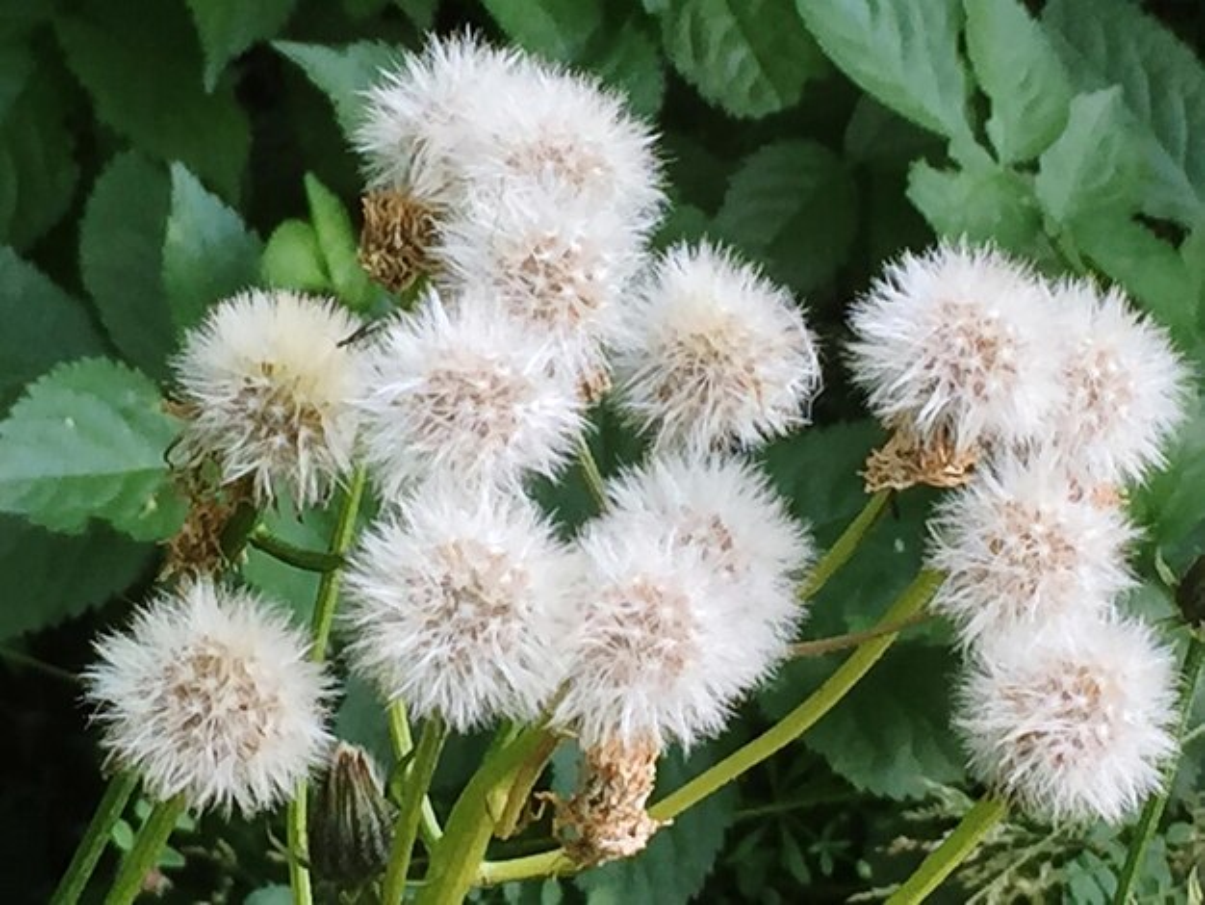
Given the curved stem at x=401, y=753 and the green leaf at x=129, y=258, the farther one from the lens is the green leaf.
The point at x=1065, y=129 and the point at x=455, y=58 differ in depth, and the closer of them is the point at x=455, y=58.
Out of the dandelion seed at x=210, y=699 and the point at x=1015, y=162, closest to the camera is the dandelion seed at x=210, y=699.
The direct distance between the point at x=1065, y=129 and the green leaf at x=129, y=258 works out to 13.2 cm.
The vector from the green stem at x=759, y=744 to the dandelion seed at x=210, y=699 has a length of 5.9 cm.
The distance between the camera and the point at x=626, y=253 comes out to 30.3 cm.
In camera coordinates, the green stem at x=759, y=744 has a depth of 30.1 cm.
